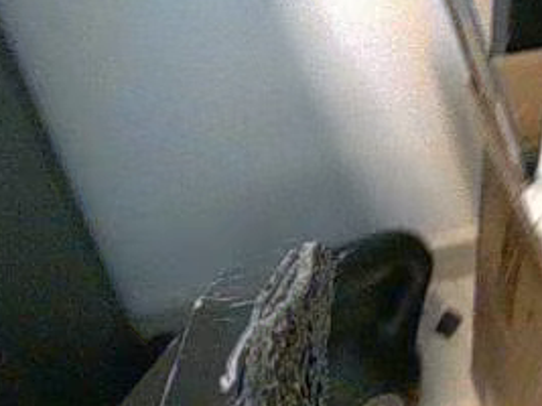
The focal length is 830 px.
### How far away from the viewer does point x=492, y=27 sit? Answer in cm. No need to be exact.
roughly 65 cm

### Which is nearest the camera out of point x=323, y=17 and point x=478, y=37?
point x=478, y=37

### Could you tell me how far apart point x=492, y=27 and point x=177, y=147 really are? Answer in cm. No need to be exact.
roughly 33 cm

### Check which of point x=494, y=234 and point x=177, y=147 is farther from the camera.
point x=177, y=147

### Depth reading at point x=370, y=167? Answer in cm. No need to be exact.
roughly 86 cm

